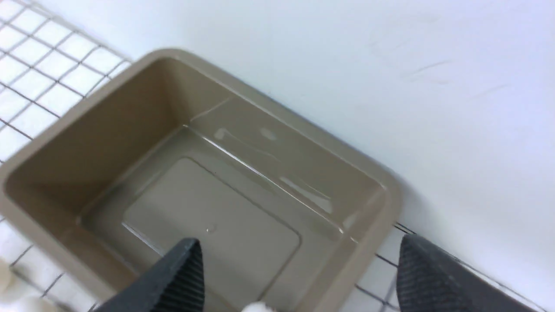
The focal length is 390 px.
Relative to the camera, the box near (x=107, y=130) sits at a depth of 40.9 cm.
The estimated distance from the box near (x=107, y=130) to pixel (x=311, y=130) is 20.8 cm.
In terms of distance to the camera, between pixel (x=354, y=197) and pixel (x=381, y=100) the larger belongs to pixel (x=354, y=197).
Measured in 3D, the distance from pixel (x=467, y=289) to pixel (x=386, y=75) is 23.2 cm.
